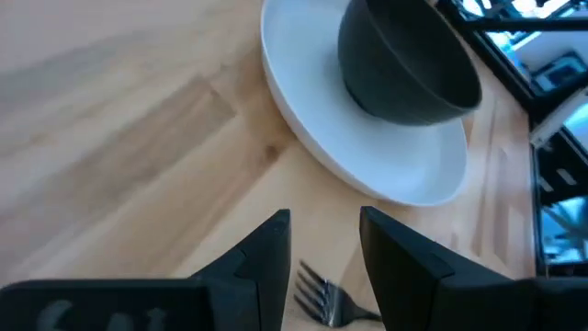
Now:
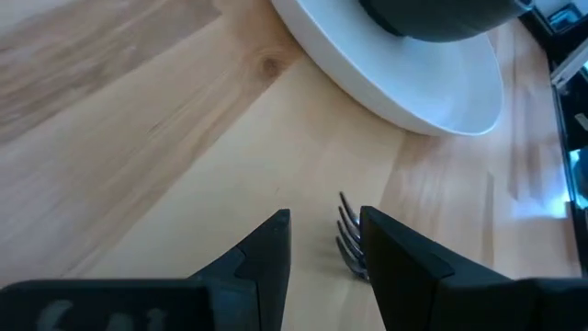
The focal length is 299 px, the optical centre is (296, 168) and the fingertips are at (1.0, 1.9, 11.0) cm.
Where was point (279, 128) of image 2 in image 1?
[275, 202]
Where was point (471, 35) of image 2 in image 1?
[429, 124]
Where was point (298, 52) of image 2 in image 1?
[292, 139]
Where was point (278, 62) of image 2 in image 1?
[277, 147]
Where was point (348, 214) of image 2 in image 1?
[315, 278]
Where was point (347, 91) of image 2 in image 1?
[330, 170]
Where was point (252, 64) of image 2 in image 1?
[257, 151]
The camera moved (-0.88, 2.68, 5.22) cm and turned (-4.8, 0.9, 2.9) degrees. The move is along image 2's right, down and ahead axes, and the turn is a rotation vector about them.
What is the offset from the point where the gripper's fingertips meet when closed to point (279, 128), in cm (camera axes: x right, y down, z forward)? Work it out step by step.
Match in image 1: (275, 202)
Lens distortion: small
With the camera's turn undone = (275, 202) rotated by (4.8, -0.9, -2.9) degrees = (272, 178)
Parallax in y = 178 - 128 = 50 px
Pixels from centre = 178 - 168 = 10 px
Depth = (focal length * move down - pixels from centre * move ahead) / parallax = (299 * 2.68 - 10 * 5.22) / 50 = (801.32 - 52.2) / 50 = 749.12 / 50 = 15.0 cm
Right of the camera = (x - centre x) * depth / focal length = (279 - 296) * 15.0 / 299 = -0.9 cm
Down from the camera = (y - centre y) * depth / focal length = (128 - 168) * 15.0 / 299 = -2.0 cm
From the fingertips = (right, down, depth) - fingertips = (-0.9, -2.0, 15.0) - (1.0, 1.9, 11.0) = (-1.9, -3.9, 4.0) cm
Between the fingers? no
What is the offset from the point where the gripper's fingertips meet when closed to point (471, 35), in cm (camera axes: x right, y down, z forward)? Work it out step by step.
Match in image 1: (429, 124)
Lens distortion: small
With the camera's turn undone = (429, 124) rotated by (4.8, -0.9, -2.9) degrees = (423, 92)
Parallax in y = 92 - 35 = 57 px
Pixels from centre = 92 - 168 = -76 px
Depth = (focal length * move down - pixels from centre * move ahead) / parallax = (299 * 2.68 - (-76) * 5.22) / 57 = (801.32 - (-396.72)) / 57 = 1198.04 / 57 = 21.0 cm
Right of the camera ≈ 12.4 cm
Down from the camera ≈ -9.5 cm
From the fingertips = (right, down, depth) - fingertips = (12.4, -9.5, 21.0) - (1.0, 1.9, 11.0) = (11.4, -11.4, 10.0) cm
Between the fingers? no
